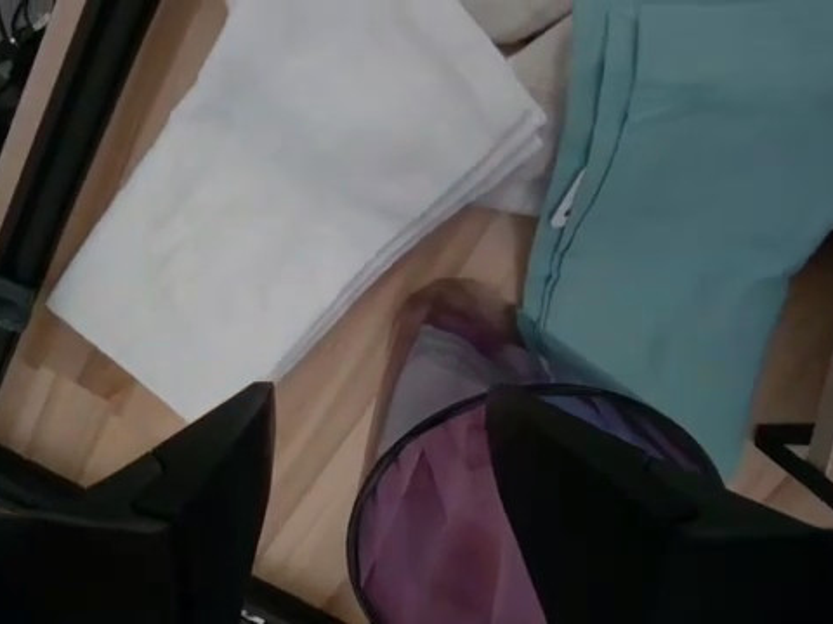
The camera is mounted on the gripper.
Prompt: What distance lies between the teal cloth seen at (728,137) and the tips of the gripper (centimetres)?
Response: ~18.2 centimetres.

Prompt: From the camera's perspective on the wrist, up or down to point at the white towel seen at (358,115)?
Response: Up.

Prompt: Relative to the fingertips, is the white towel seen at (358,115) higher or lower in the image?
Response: Higher.

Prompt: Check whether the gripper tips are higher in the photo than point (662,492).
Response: Yes.

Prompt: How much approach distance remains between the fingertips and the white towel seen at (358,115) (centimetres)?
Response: ~14.1 centimetres.

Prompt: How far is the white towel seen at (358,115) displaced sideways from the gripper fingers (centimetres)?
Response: 0.4 centimetres to the left.

